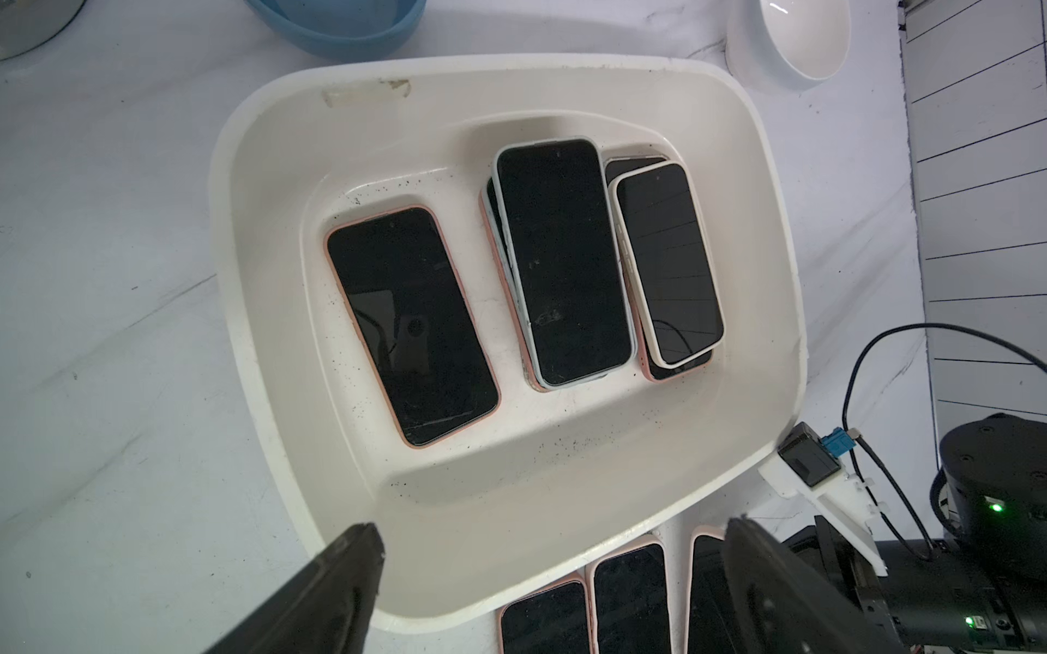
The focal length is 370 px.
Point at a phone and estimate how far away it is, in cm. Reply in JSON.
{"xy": [387, 253], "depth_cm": 25.2}
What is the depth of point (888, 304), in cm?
47.2
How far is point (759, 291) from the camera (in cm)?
32.4
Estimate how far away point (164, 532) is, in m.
0.216
